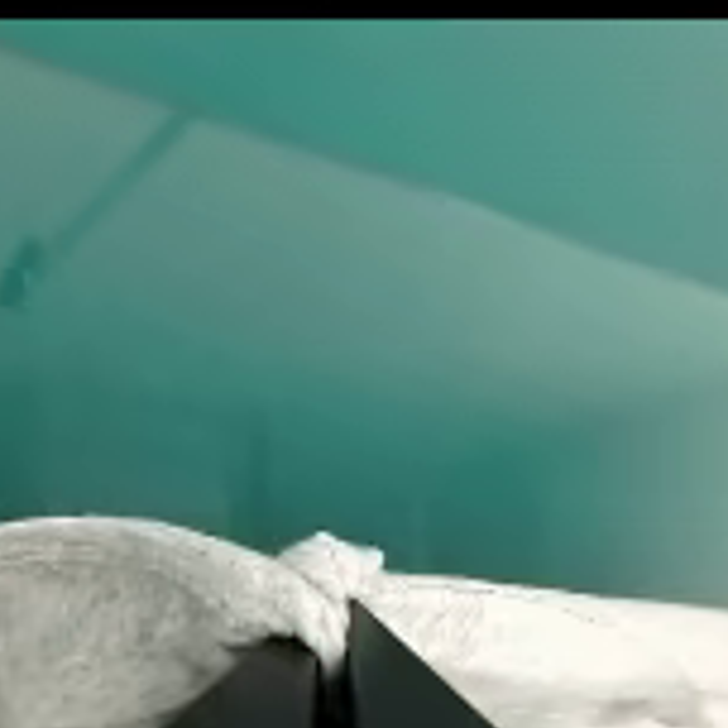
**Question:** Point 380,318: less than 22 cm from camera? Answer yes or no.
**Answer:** no

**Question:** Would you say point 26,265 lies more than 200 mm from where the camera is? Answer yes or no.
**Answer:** yes

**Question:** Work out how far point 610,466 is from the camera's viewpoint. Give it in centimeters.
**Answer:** approximately 49.4 cm

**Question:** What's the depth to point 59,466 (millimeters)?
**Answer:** approximately 340 mm

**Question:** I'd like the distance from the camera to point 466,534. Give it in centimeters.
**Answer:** approximately 43.1 cm

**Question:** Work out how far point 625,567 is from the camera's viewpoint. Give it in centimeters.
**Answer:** approximately 47.9 cm

